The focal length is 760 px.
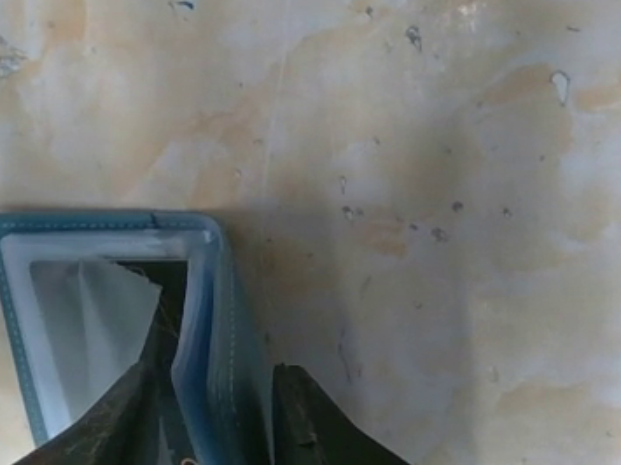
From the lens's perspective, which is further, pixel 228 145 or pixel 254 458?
pixel 228 145

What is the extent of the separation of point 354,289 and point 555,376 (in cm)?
4.9

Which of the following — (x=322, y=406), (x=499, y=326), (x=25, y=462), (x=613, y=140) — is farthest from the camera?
(x=499, y=326)

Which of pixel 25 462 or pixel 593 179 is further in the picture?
pixel 593 179

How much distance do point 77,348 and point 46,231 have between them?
0.04 m

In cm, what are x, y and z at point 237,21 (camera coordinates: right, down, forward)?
(-1.7, -4.7, 17.2)

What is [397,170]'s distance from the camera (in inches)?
6.67

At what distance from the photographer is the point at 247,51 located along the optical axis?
0.568 feet

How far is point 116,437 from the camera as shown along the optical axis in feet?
0.33

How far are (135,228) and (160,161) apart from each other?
0.066 ft

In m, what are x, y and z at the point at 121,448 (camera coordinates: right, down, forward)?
(-0.026, 0.029, 0.099)

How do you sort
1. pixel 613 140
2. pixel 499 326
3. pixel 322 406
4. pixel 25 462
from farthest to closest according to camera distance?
pixel 499 326 > pixel 613 140 > pixel 322 406 > pixel 25 462

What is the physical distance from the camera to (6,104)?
20.3 centimetres

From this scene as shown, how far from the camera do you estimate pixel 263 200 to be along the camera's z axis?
0.18 meters

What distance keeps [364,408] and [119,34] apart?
0.11 metres

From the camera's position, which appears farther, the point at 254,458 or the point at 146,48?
the point at 146,48

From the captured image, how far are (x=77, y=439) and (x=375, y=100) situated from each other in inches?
3.89

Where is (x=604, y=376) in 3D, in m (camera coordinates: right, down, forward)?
(0.063, 0.031, 0.168)

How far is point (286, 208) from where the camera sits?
0.18 meters

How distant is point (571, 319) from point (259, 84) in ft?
0.28

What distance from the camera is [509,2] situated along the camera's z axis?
0.15 meters

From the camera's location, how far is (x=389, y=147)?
0.553ft

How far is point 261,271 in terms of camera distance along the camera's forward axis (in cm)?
19.1
